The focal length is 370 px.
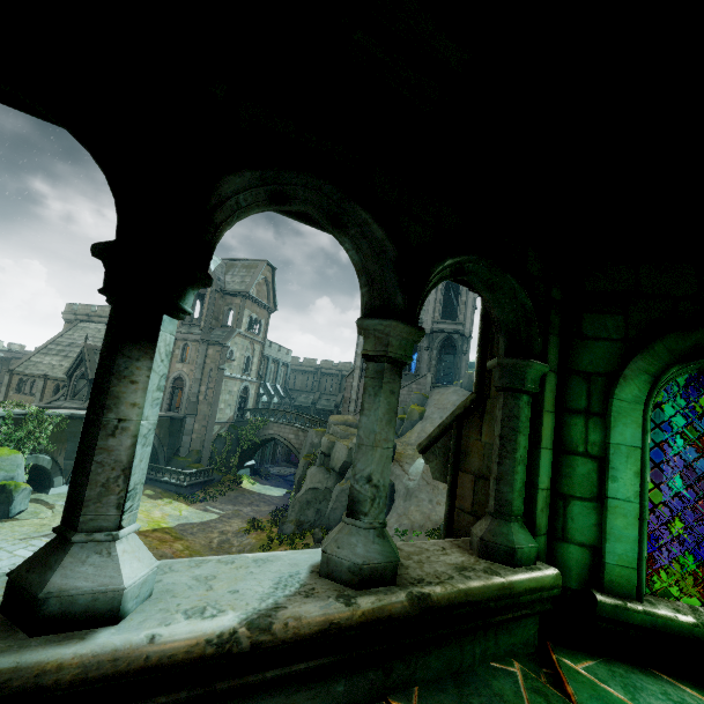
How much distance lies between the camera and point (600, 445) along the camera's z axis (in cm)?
298

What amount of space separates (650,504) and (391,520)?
12238 mm

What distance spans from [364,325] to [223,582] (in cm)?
159

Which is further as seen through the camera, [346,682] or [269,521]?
[269,521]

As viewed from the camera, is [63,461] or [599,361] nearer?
[599,361]

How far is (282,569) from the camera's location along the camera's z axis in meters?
2.11

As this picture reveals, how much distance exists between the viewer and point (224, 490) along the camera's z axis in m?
32.3

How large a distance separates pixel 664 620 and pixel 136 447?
3.53 metres

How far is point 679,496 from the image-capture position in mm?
9138

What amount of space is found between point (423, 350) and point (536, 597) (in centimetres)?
3569

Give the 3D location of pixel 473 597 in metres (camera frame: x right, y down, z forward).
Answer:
(0.74, 1.49, 2.23)

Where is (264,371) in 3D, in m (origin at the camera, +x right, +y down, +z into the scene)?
(-11.63, 2.64, 48.95)

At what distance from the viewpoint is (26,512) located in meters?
19.2

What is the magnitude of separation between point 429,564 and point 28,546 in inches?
826

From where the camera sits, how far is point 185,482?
29563 millimetres

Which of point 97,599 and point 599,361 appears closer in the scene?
point 97,599

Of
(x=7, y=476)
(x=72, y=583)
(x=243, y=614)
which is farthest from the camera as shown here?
(x=7, y=476)

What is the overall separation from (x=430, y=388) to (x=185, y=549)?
2268 centimetres

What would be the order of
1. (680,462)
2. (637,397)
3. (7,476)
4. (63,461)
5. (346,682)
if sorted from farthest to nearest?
(63,461) → (7,476) → (680,462) → (637,397) → (346,682)

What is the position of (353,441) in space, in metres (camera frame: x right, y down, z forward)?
(0.08, 5.76, 23.79)

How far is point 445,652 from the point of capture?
7.52 feet

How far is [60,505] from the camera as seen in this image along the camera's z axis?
21.1m

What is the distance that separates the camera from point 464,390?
3187 centimetres
